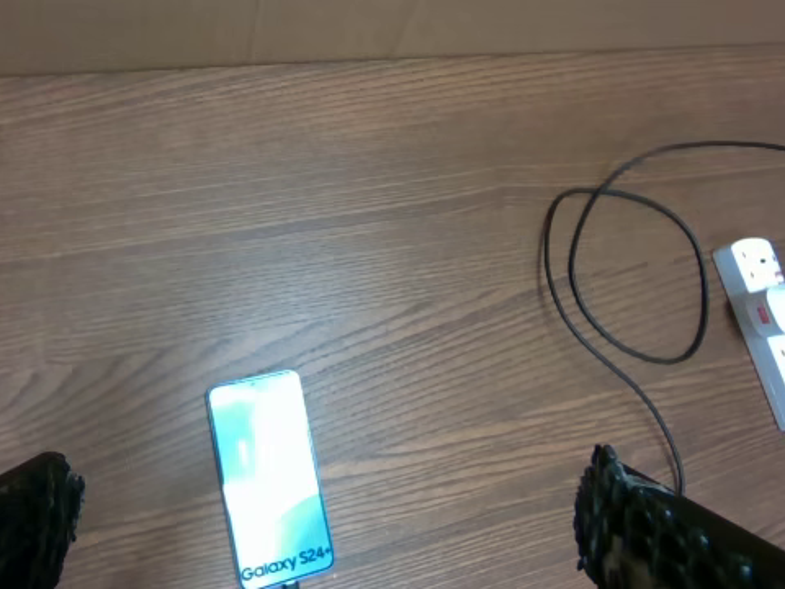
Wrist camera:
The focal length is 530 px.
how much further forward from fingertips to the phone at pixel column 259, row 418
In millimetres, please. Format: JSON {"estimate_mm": 272}
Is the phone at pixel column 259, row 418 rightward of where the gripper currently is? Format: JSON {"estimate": false}
